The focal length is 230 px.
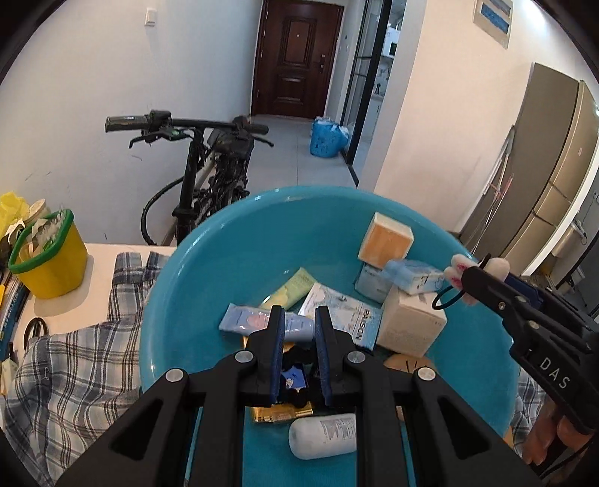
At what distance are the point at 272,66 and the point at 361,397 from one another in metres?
3.921

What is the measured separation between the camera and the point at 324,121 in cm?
224.7

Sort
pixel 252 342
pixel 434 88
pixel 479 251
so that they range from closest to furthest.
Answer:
pixel 252 342 < pixel 434 88 < pixel 479 251

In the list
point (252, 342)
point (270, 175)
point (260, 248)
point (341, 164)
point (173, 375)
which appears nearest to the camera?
point (173, 375)

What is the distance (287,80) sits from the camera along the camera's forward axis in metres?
2.858

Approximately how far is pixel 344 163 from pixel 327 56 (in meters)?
2.038

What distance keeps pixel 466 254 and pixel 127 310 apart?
40.7cm

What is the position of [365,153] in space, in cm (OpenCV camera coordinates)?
(67.4, -101.7, 214.0)

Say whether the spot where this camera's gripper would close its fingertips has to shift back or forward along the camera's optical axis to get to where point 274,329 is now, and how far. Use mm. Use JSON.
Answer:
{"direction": "back", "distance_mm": 32}

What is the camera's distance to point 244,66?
6.950ft

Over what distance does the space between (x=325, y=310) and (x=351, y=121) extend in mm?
2622

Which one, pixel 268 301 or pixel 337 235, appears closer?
pixel 268 301

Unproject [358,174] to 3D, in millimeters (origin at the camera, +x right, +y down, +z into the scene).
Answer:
(564, -752, 2077)

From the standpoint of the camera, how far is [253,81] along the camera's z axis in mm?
2819

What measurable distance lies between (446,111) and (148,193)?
1678 mm

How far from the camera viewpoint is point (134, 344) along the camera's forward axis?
6.90 inches

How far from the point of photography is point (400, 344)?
208 mm

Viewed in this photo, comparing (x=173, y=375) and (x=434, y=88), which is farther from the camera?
(x=434, y=88)

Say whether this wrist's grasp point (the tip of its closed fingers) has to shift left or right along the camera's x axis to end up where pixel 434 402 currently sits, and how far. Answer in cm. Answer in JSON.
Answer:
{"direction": "right", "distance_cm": 4.3}

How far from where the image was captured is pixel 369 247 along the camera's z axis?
0.827 feet

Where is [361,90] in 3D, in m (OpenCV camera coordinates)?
(0.622, -1.637, 1.839)

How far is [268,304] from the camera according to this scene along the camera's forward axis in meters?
0.240

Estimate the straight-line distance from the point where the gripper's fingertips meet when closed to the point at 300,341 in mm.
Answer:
82

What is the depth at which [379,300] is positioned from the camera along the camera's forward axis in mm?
267

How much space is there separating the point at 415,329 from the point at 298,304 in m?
0.130

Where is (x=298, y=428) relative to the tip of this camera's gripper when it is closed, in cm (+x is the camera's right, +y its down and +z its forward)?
(0.0, 10.0, 0.9)
